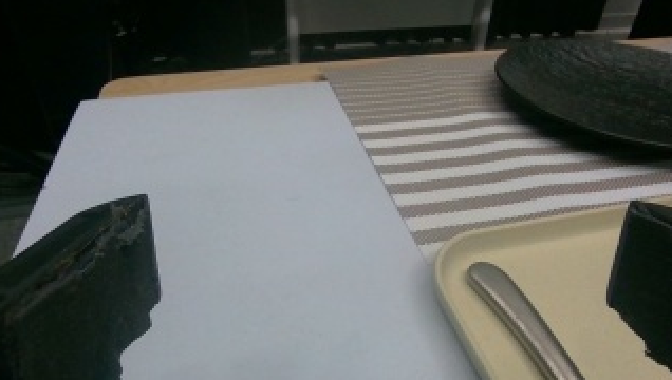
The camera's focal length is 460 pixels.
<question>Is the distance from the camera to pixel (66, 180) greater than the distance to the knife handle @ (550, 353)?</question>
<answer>yes</answer>
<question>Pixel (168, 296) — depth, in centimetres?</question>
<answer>Estimated at 22 cm.</answer>
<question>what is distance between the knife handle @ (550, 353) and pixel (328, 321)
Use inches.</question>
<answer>I get 4 in.</answer>
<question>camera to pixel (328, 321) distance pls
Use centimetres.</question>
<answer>It's about 20 cm away.</answer>
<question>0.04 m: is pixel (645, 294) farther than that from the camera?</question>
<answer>yes</answer>
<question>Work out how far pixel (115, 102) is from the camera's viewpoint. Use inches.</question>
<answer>15 in from the camera.</answer>
